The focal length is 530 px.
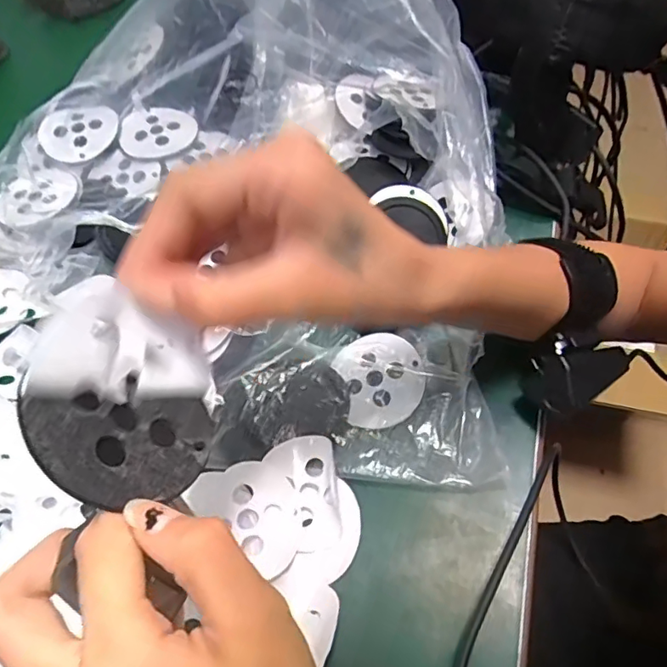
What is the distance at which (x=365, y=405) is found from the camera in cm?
31.4

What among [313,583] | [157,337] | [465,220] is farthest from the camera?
[465,220]

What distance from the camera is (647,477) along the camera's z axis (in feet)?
3.234

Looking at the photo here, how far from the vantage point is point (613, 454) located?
100.9cm

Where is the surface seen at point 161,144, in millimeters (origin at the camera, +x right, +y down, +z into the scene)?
(-134, -148, 449)

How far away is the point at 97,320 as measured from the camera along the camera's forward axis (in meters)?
0.180

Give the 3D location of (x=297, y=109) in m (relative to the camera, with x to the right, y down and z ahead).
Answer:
(-0.025, -0.163, 0.412)

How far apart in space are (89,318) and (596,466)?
1.068 meters

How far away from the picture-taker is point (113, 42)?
521 millimetres

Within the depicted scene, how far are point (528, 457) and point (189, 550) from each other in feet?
0.686

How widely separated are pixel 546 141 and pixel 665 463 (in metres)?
0.859

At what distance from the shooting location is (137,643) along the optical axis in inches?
5.45

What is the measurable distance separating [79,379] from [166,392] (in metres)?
0.030

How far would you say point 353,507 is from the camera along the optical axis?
0.922 ft

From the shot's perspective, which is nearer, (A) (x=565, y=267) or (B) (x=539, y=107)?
(A) (x=565, y=267)

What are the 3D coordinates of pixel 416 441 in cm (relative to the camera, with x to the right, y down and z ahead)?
(4.9, 6.4, 29.9)

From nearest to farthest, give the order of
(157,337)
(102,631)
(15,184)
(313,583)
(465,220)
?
1. (102,631)
2. (157,337)
3. (313,583)
4. (465,220)
5. (15,184)

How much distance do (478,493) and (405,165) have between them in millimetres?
265

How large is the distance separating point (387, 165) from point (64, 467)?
34.9 centimetres

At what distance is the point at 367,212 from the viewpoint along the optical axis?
0.662ft

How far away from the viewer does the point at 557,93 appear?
1.293 feet

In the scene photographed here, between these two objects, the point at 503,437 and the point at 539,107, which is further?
the point at 539,107

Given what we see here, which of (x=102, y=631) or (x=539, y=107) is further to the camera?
(x=539, y=107)
